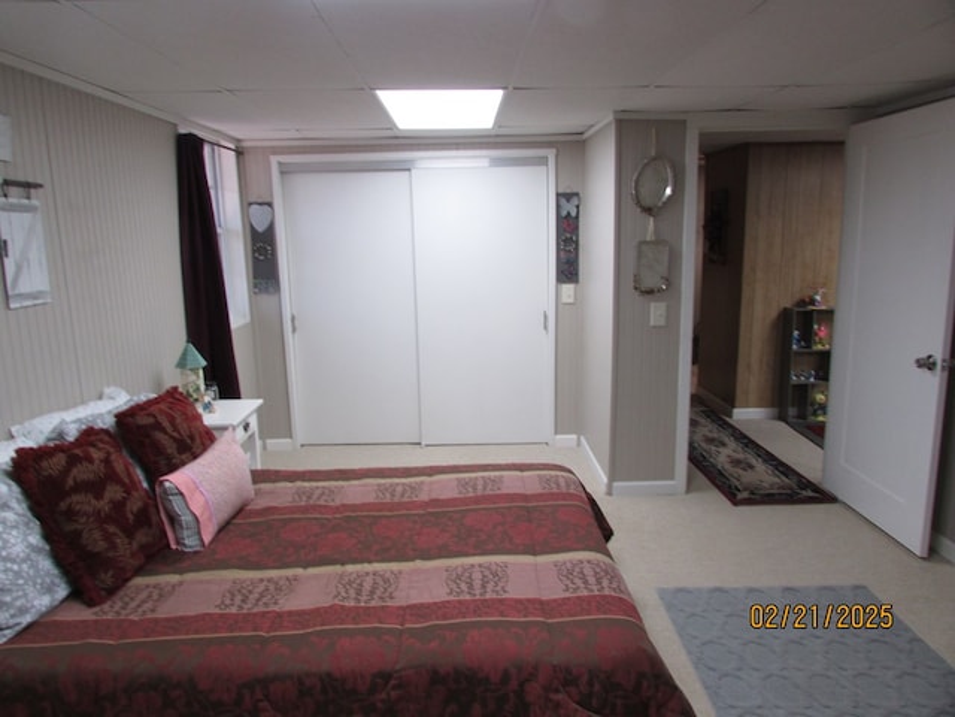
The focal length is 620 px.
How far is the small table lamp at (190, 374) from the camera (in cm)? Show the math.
Edge pixels: (191, 343), (189, 397)
Actual span ≈ 28.9 cm
Span in the image = √((191 - 189)² + (397 - 343)²) = 54 px
Depth = focal length × actual span / span in the image = 620 × 28.9 / 54 = 331.8 cm
